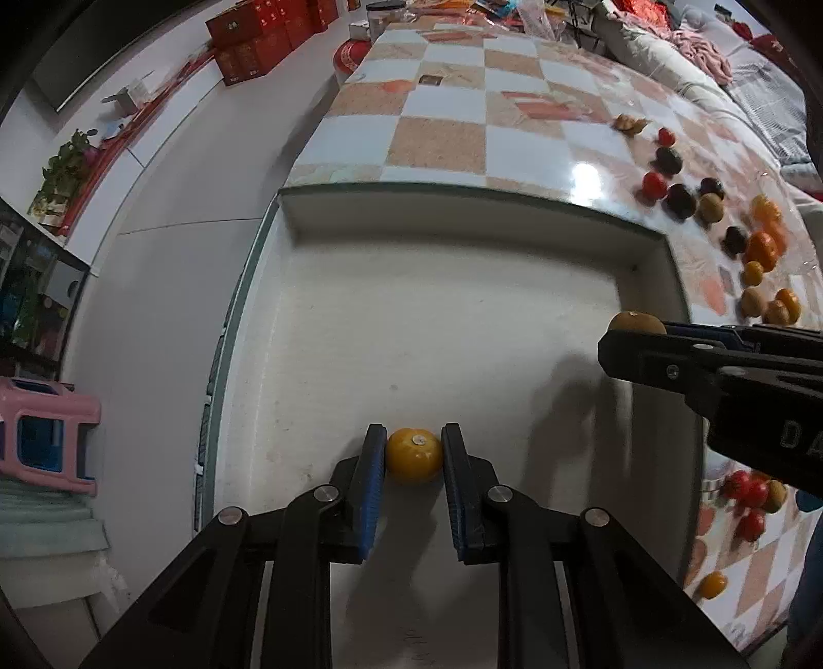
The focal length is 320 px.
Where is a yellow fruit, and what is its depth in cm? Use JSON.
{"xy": [414, 457], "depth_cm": 10.7}
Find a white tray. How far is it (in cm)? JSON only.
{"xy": [463, 319], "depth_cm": 14.8}
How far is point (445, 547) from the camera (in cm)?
11.8
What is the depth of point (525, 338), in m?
0.14
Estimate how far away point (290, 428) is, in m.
0.14
